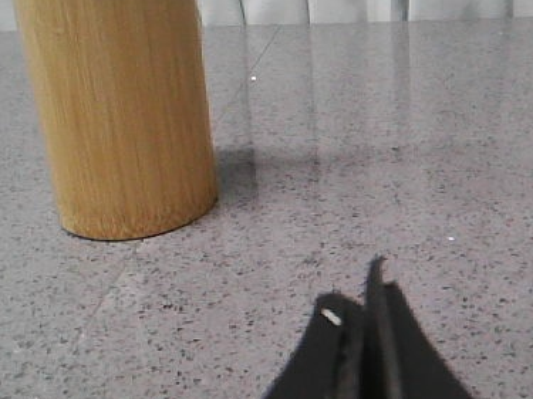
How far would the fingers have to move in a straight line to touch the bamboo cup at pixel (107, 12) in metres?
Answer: about 0.229 meters
